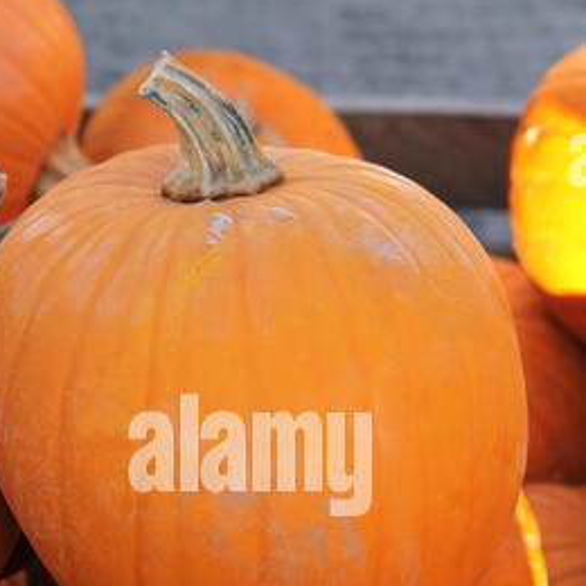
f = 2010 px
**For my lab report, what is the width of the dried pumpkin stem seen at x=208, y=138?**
0.05 metres

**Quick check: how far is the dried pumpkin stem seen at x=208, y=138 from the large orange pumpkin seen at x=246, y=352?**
0.13 metres

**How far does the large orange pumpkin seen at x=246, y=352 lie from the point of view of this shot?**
0.94 metres

